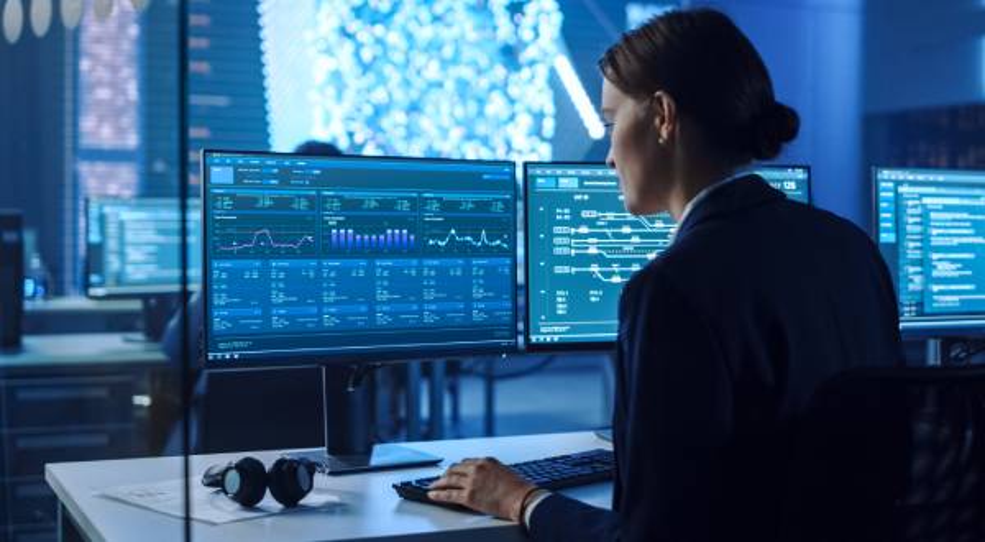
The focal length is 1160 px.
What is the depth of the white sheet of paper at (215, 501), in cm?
162.2
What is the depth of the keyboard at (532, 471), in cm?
173.9
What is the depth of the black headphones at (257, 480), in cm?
158.7
